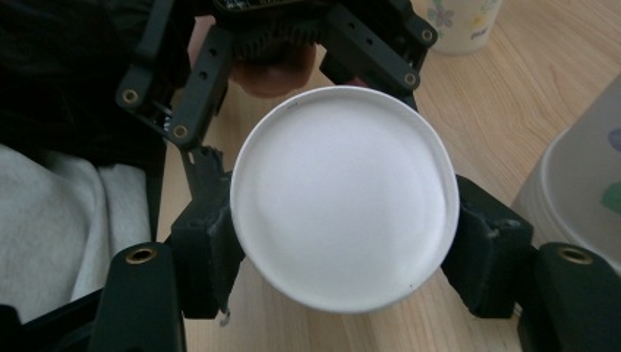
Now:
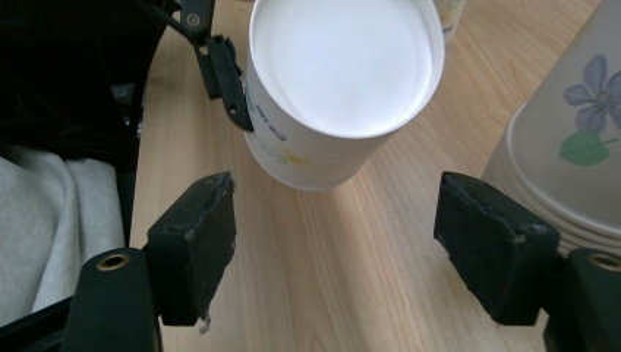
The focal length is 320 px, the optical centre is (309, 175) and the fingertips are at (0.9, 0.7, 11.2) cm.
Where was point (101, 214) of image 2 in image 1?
[130, 221]
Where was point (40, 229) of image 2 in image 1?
[72, 236]
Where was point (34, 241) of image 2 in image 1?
[66, 248]
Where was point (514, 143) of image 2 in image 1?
[550, 177]
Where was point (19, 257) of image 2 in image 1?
[53, 264]
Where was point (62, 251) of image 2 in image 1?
[92, 260]
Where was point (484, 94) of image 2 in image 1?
[519, 103]
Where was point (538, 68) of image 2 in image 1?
[583, 72]
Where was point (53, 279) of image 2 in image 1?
[84, 288]
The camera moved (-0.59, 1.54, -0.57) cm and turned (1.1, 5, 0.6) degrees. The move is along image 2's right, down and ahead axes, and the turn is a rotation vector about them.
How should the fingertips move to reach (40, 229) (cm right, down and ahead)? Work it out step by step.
Match in image 1: (72, 236)
Lens distortion: small
Without the rotation = (72, 236) rotated by (-1.1, -5, -0.6) degrees = (25, 250)
Parallax in y = 250 - 229 = 21 px
Pixels from centre = 250 - 175 = 75 px
Depth = (focal length * move down - pixels from centre * move ahead) / parallax = (320 * 1.54 - 75 * (-0.57)) / 21 = (492.8 - (-42.75)) / 21 = 535.55 / 21 = 25.5 cm
Right of the camera ~ -21.8 cm
Down from the camera ~ 4.3 cm
Offset = (right, down, depth) - fingertips = (-21.8, 4.3, 25.5) - (0.9, 0.7, 11.2) = (-22.7, 3.6, 14.3) cm
Between the fingers? no
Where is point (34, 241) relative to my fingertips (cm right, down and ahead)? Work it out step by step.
Match in image 1: (66, 248)
Lens distortion: small
Without the rotation = (66, 248) rotated by (-1.1, -5, -0.6) degrees = (18, 263)
Parallax in y = 263 - 241 = 22 px
Pixels from centre = 263 - 175 = 88 px
Depth = (focal length * move down - pixels from centre * move ahead) / parallax = (320 * 1.54 - 88 * (-0.57)) / 22 = (492.8 - (-50.16)) / 22 = 542.96 / 22 = 24.7 cm
Right of the camera ~ -21.5 cm
Down from the camera ~ 5.1 cm
Offset = (right, down, depth) - fingertips = (-21.5, 5.1, 24.7) - (0.9, 0.7, 11.2) = (-22.4, 4.4, 13.5) cm
Between the fingers? no
